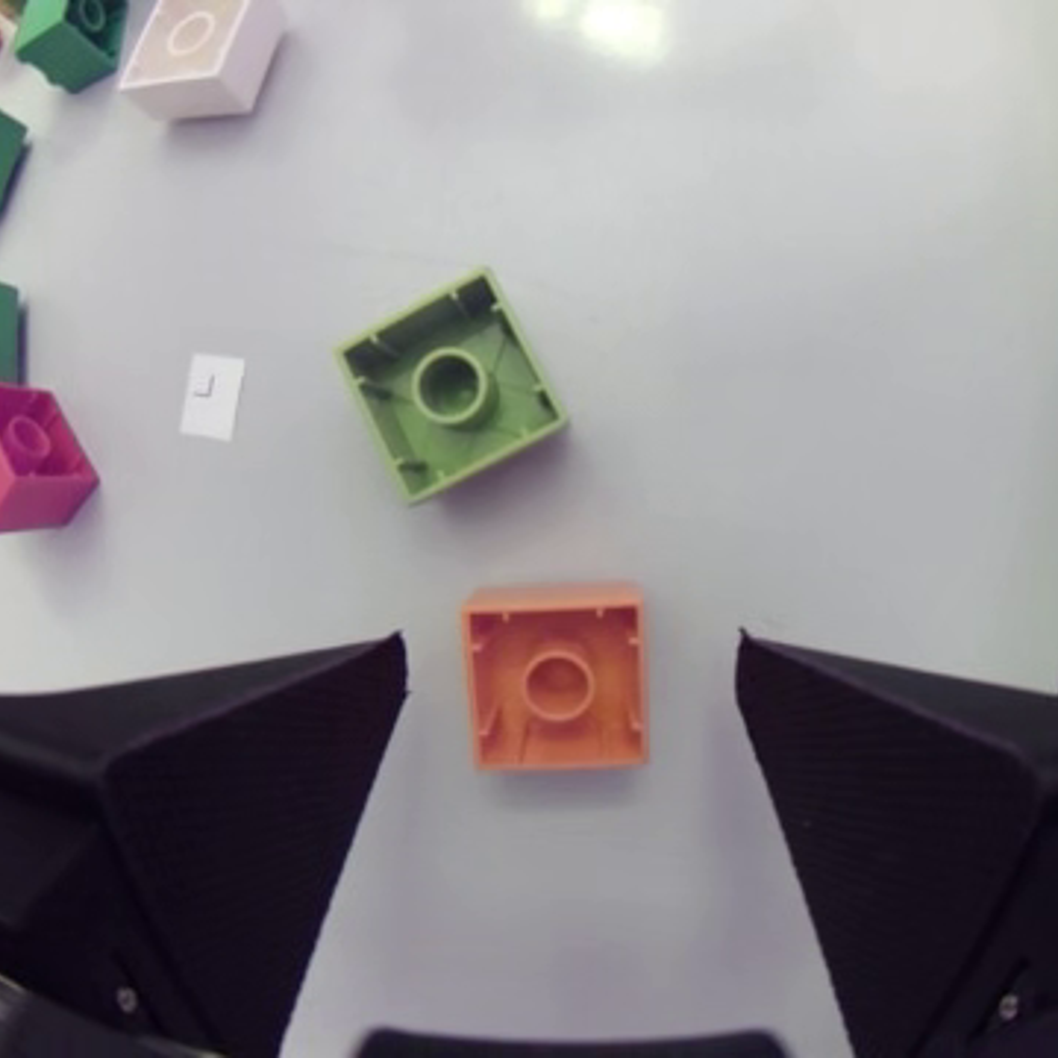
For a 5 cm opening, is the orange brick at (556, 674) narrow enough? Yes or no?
yes
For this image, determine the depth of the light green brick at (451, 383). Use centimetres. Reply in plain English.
Roughly 11.9 cm from the viewpoint.
